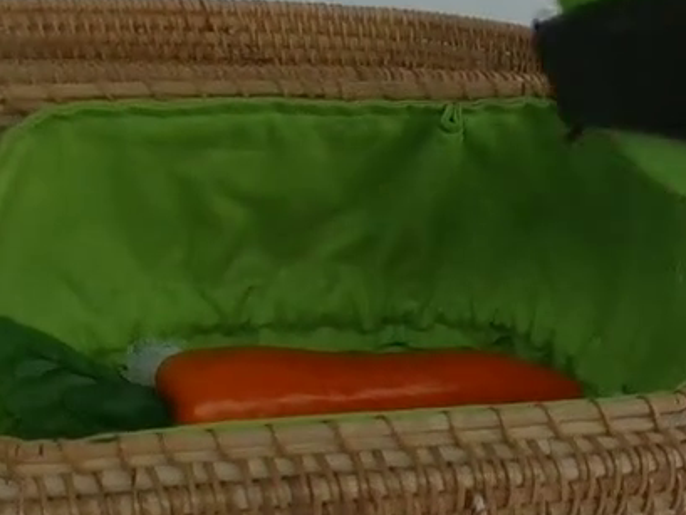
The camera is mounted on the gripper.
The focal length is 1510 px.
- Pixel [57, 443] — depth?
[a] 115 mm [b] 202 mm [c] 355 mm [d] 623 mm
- [c]
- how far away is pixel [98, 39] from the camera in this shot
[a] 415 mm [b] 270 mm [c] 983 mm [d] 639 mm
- [d]
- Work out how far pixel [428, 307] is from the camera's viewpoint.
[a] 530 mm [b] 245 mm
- [a]
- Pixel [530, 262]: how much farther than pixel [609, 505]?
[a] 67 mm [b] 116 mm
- [b]
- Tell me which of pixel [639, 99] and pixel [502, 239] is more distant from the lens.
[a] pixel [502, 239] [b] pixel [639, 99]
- [a]
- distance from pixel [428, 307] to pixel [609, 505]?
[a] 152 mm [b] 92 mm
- [a]
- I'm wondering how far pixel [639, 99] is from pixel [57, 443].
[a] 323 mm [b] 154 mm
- [b]
